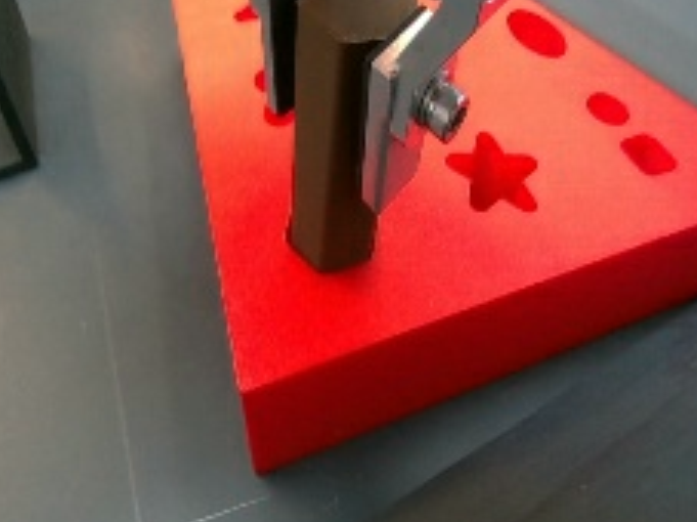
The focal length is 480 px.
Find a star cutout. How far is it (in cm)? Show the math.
Position in the image: (492, 173)
Edge pixels: (455, 171), (532, 171)
Apparent size = 532 - 455 = 77 px
Physical size ≈ 3.1 cm
Distance from the camera = focal length × physical size / apparent size = 480 × 3.1 / 77 = 19.3 cm
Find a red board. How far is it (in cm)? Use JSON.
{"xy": [575, 201], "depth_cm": 18.5}
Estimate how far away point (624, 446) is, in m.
0.148
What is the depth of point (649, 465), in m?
0.137
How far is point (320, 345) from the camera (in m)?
0.152
